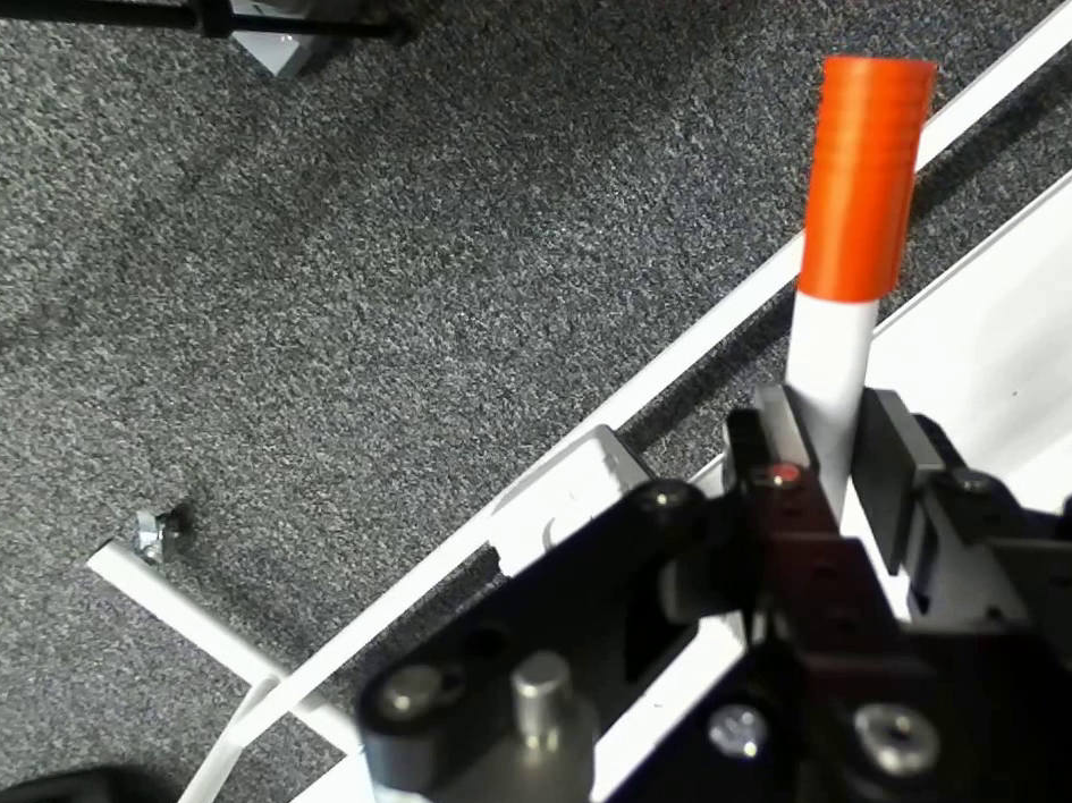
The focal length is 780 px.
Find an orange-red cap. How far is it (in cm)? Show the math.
Pixel: (876, 89)
Edge pixels: (850, 300), (881, 60)
Apparent span = √((881 - 850)² + (300 - 60)²) = 242 px
Physical span ≈ 4.5 cm
Depth = focal length × physical span / apparent span = 780 × 4.5 / 242 = 14.5 cm
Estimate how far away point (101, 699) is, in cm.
119.1
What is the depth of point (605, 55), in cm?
87.5
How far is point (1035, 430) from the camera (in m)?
0.315
